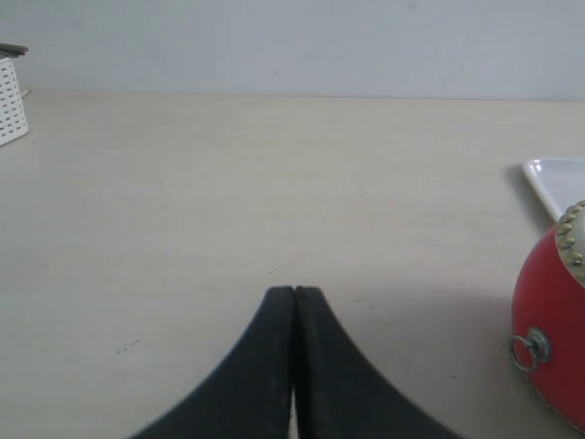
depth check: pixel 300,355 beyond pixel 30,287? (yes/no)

no

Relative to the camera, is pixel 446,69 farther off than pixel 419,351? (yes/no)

yes

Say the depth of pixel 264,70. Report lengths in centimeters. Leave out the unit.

64.5

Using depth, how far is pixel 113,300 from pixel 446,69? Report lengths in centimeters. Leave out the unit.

51.9

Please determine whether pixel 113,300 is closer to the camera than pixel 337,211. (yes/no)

yes

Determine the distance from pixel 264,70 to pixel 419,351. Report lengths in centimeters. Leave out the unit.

45.1

